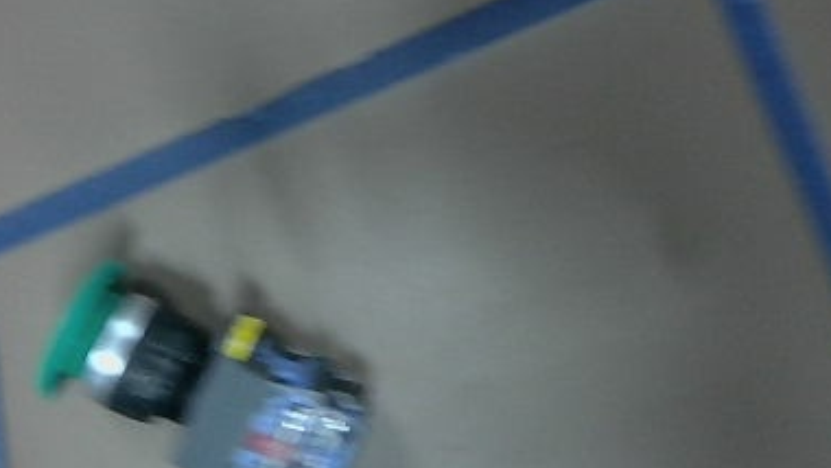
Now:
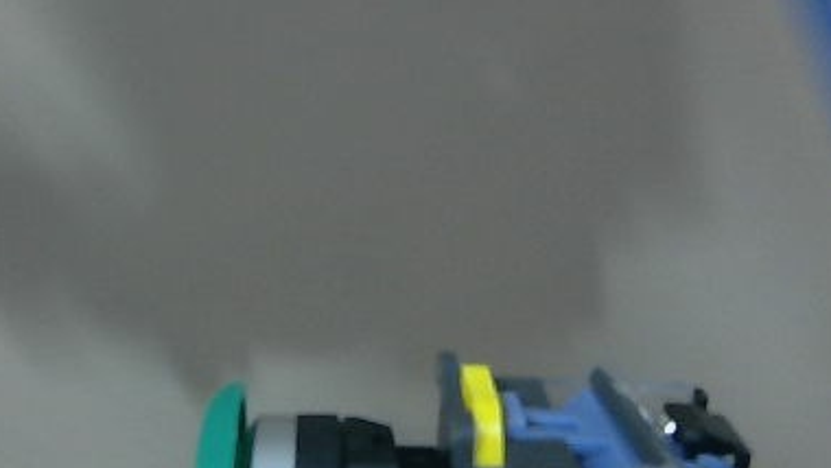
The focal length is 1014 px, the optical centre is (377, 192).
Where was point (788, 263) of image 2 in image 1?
[829, 439]
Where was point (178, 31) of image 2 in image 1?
[385, 206]
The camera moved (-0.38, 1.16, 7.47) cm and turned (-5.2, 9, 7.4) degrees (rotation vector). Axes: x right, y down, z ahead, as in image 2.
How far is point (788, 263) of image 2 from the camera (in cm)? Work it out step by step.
Same point in image 1: (829, 439)
Lens distortion: small
With the camera's turn undone = (829, 439) rotated by (5.2, -9, -7.4) degrees = (664, 287)
Disparity in x = 664 − 788 = -124 px
Pixels from centre = 664 − 377 = 287 px
Depth = (focal length × move right − pixels from centre × move ahead) ÷ disparity = (1014 × (-0.38) − 287 × 7.47) ÷ (-124) = (-385.32 − 2143.89) ÷ (-124) = -2529.21 ÷ (-124) = 20.4 cm
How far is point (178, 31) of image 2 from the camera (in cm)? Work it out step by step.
Same point in image 1: (385, 206)
Lens distortion: small
With the camera's turn undone = (385, 206) rotated by (5.2, -9, -7.4) degrees = (220, 123)
Disparity in y = 123 − 31 = 92 px
Pixels from centre = 123 − 192 = -69 px
Depth = (focal length × move down − pixels from centre × move ahead) ÷ disparity = (1014 × 1.16 − (-69) × 7.47) ÷ 92 = (1176.24 − (-515.43)) ÷ 92 = 1691.67 ÷ 92 = 18.4 cm
